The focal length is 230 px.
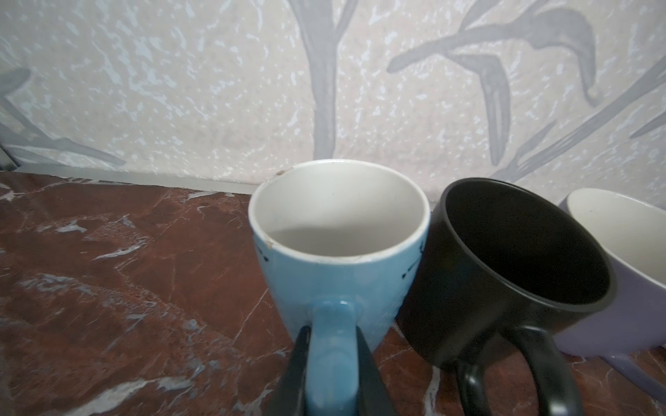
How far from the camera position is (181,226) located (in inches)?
8.84

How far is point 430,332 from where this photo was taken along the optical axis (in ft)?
0.479

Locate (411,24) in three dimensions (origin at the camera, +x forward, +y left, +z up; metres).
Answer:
(0.199, -0.068, 0.145)

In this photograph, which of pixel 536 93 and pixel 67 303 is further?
pixel 536 93

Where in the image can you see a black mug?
(505, 274)

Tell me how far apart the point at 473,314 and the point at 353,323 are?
0.073 m

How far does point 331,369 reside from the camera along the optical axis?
0.214 feet

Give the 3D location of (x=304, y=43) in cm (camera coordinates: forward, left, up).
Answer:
(20.9, 2.5, 13.7)

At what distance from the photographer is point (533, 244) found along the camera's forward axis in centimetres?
14.5

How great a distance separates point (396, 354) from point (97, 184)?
33.6 centimetres

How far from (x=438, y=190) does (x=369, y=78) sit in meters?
0.161

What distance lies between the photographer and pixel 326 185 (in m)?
0.141

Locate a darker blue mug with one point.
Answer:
(339,252)

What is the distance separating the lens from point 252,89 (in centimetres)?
23.4

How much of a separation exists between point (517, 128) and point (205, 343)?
344mm

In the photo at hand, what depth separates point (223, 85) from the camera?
232mm

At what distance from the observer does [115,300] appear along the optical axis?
173 mm

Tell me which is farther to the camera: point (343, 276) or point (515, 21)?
point (515, 21)
